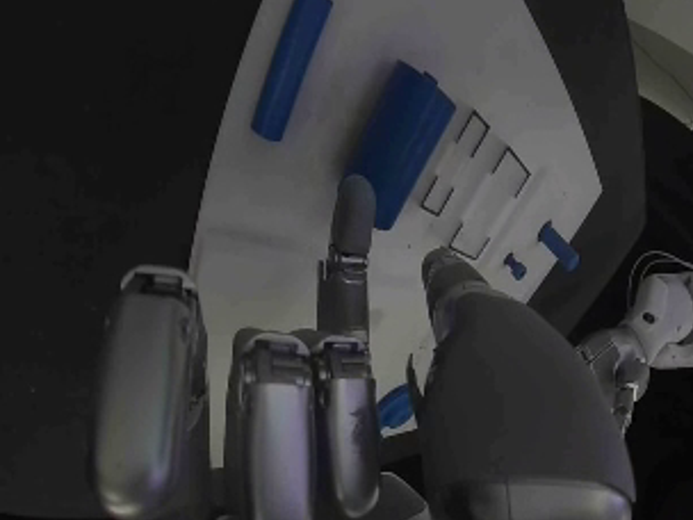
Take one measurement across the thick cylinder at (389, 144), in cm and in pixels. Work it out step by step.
Actual size ≈ 3.1 cm
Endpoints: (362, 131), (425, 162)
Size in pixels = √((425 - 362)² + (162 - 131)²) = 70 px
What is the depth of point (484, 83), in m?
0.157
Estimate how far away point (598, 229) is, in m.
0.370
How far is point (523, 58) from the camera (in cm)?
15.7
